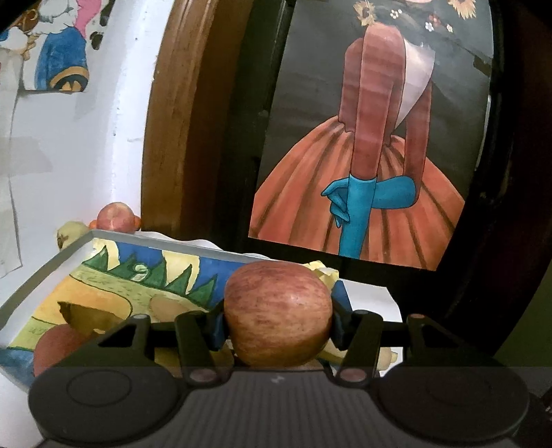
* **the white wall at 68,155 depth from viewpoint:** 25.6 centimeters
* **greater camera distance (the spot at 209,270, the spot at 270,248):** the spot at 270,248
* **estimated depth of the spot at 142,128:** 35.3 centimeters
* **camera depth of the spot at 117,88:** 30.9 centimeters
